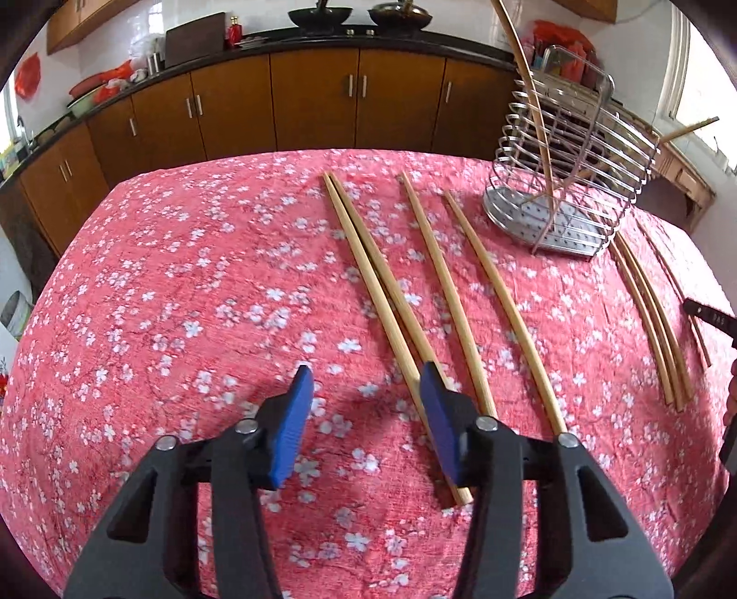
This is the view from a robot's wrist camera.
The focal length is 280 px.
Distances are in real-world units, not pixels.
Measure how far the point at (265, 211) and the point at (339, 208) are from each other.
about 60 millimetres

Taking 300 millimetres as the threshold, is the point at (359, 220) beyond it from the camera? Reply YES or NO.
NO

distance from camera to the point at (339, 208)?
about 208 millimetres

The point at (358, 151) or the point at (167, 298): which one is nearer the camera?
the point at (167, 298)

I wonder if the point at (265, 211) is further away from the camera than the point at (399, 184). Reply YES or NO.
NO

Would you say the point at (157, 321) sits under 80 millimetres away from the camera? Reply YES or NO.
NO

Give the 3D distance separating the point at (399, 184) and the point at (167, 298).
about 212 millimetres

